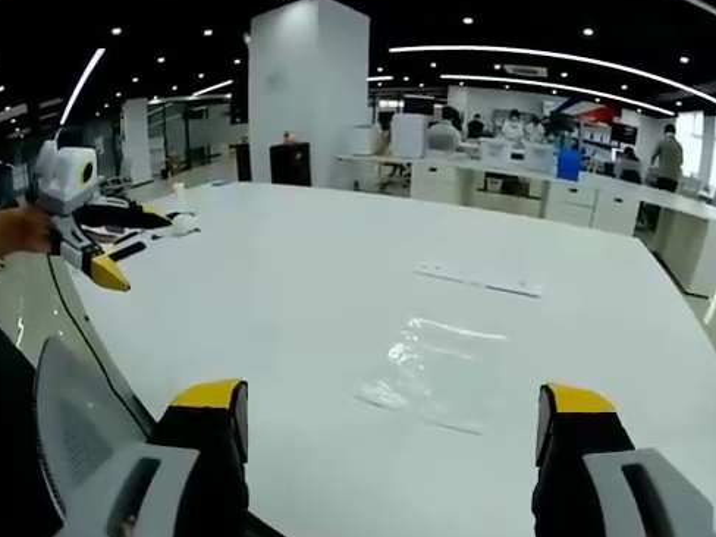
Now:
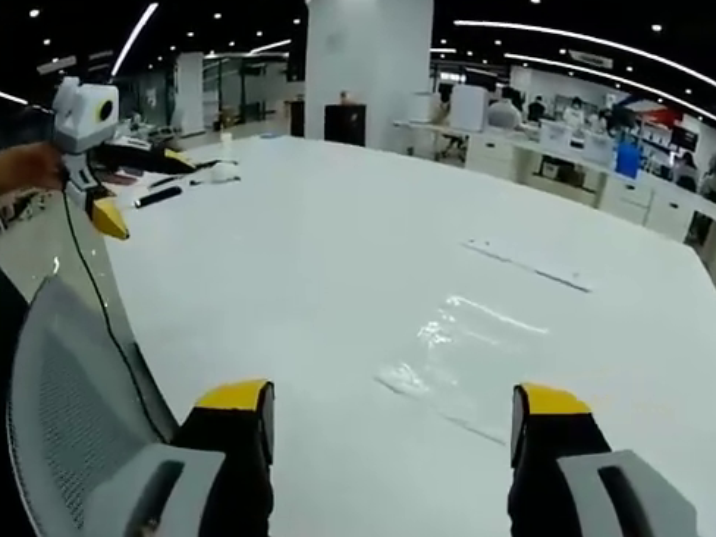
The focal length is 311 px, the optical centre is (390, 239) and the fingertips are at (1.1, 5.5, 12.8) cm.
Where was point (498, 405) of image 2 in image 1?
[472, 405]
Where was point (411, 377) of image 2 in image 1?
[387, 391]
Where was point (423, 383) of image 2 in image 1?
[399, 396]
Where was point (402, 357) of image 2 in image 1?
[377, 375]
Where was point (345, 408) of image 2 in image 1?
[335, 425]
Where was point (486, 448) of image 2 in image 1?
[468, 442]
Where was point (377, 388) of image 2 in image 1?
[358, 404]
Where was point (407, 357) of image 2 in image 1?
[381, 375]
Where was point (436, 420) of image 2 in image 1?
[418, 426]
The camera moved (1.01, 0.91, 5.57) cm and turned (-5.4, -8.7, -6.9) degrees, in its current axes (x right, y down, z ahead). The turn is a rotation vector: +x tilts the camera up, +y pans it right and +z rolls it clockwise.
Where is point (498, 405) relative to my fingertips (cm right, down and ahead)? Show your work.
In image 1: (472, 405)
Lens distortion: significant, but it mostly cancels in the depth
Without the rotation = (472, 405) rotated by (5.4, 8.7, 6.9) degrees = (500, 387)
Parallax in y = 387 - 405 = -18 px
Pixels from centre = 387 - 239 = 148 px
Depth = (focal length * move down - pixels from centre * move ahead) / parallax = (311 * 0.91 - 148 * 5.57) / (-18) = (283.01 - 824.36) / (-18) = -541.35 / (-18) = 30.1 cm
Right of the camera ~ 12.3 cm
Down from the camera ~ 18.9 cm
Offset = (right, down, depth) - fingertips = (12.3, 18.9, 30.1) - (1.1, 5.5, 12.8) = (11.2, 13.4, 17.3) cm
Would the fingertips close on that exact spot? no
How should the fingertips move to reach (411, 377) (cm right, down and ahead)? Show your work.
In image 1: (387, 391)
Lens distortion: too large to triangulate
Estimated depth ~ 33.2 cm
Right of the camera ~ 2.4 cm
Down from the camera ~ 15.9 cm
Offset = (right, down, depth) - fingertips = (2.4, 15.9, 33.2) - (1.1, 5.5, 12.8) = (1.3, 10.4, 20.4) cm
Would the fingertips close on that exact spot? no
